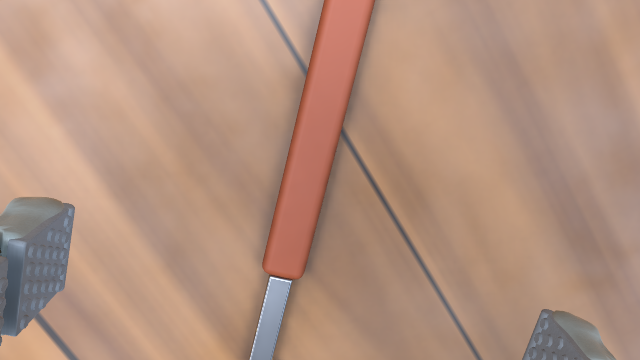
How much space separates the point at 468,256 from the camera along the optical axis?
0.194 meters

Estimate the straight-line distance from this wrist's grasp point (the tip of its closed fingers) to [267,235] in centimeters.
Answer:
4.7

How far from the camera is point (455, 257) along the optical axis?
19.4 cm

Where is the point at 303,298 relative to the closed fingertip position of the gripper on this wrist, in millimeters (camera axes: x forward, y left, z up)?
(51, 2, -11)

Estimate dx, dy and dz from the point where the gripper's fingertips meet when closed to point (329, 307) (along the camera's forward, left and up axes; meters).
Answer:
(0.052, -0.007, -0.014)

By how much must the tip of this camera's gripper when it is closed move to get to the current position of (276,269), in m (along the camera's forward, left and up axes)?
(0.041, 0.010, 0.001)

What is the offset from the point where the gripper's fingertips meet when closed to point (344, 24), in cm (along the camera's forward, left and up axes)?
(1.9, -1.0, 7.3)

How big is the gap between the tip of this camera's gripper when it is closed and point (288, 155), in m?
0.049

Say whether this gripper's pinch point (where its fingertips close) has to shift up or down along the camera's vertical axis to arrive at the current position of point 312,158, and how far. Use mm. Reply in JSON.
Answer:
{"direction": "up", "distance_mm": 36}

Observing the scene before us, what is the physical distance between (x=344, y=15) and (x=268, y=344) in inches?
4.29

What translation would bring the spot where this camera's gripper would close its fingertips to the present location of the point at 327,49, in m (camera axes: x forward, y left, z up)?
(0.021, -0.006, 0.066)

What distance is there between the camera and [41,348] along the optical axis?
20.2 centimetres

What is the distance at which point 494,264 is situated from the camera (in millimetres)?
195

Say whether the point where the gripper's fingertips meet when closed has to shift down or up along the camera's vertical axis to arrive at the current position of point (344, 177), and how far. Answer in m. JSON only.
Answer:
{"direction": "up", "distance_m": 0.030}

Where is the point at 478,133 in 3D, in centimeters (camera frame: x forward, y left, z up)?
(18.1, -4.9, 1.4)

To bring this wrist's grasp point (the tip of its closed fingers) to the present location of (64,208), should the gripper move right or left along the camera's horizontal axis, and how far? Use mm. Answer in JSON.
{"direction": "left", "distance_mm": 55}

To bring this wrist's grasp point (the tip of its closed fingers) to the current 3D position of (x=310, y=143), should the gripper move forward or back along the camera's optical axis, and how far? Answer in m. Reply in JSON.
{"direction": "forward", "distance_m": 0.029}

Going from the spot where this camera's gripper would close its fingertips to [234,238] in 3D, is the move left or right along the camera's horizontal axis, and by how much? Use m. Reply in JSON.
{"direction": "left", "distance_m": 0.024}
